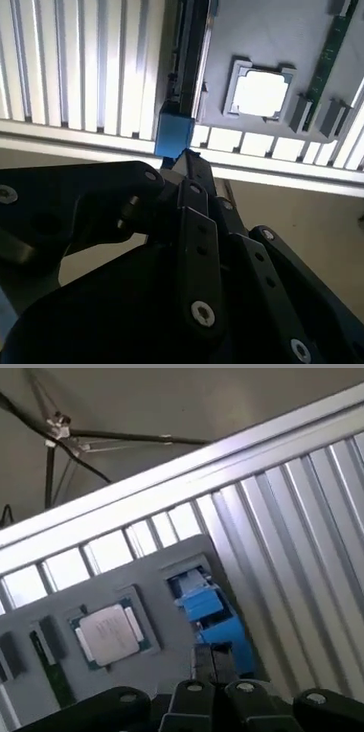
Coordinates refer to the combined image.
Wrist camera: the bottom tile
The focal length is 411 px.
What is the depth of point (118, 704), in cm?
9.6
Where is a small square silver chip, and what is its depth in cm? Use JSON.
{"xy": [108, 635], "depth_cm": 32.5}
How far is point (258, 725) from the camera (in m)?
0.087
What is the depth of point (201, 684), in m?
0.109
